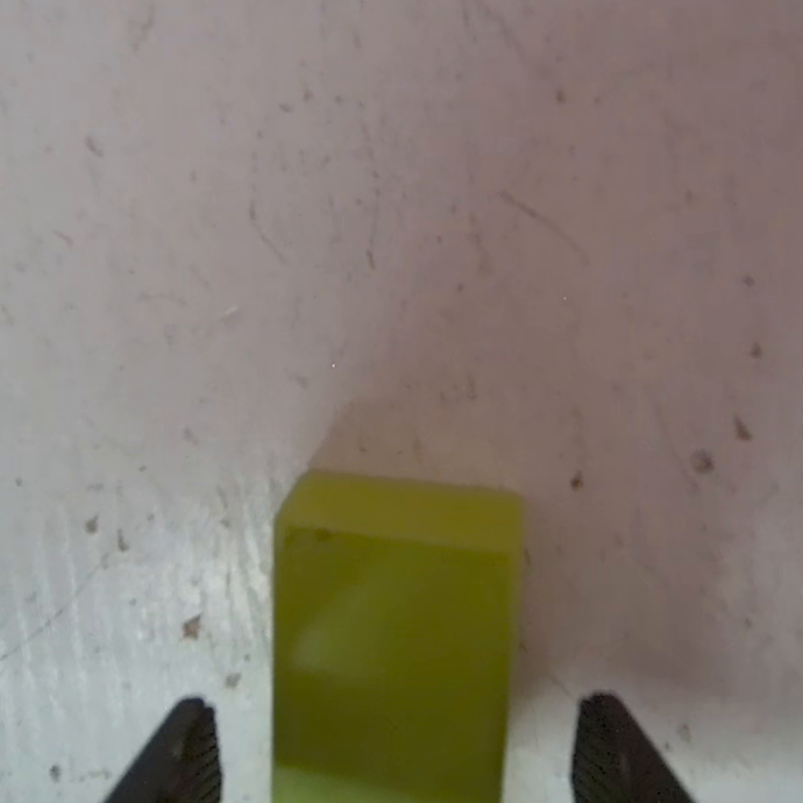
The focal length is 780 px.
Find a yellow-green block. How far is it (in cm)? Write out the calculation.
Location: (391, 554)
Edges: (273, 724), (504, 742)
Size in the image = √((504 - 273)² + (742 - 724)²) = 232 px
True size ≈ 2.8 cm
Depth = focal length × true size / size in the image = 780 × 2.8 / 232 = 9.4 cm
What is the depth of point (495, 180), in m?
0.096
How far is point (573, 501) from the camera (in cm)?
10.4
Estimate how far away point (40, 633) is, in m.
0.119
